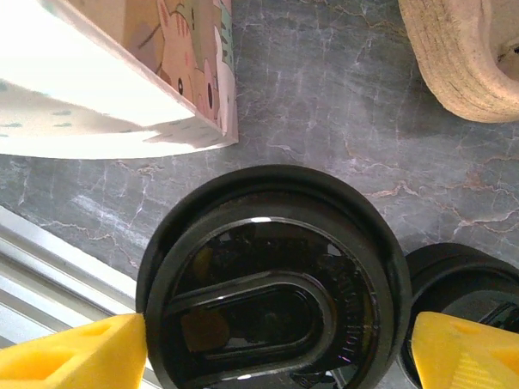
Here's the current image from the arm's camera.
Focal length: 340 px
Q1. Before grasping the takeout coffee at (271, 292), what lateral and vertical alignment move is needed?
A1. That's 0.2 cm left and 0.8 cm up.

Q2. Given the gripper's current pointing direction, how far ahead of the fingertips is the takeout coffee at (271, 292)?
A2. 0.6 cm in the pointing direction.

